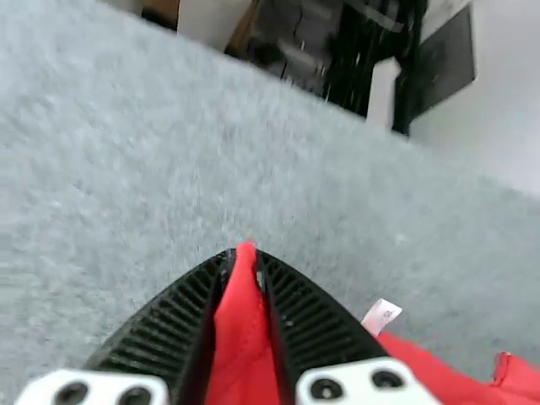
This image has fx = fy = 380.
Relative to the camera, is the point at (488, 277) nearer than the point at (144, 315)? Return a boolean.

false

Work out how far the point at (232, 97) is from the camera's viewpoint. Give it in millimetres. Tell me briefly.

Roughly 344 millimetres from the viewpoint.

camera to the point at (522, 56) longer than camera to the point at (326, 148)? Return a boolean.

true

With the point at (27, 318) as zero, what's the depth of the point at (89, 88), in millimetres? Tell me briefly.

43 millimetres behind.

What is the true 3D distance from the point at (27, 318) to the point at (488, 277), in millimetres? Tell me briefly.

Around 389 millimetres, point to point.

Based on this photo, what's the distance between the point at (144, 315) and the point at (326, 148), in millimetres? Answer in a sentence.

That's roughly 286 millimetres.

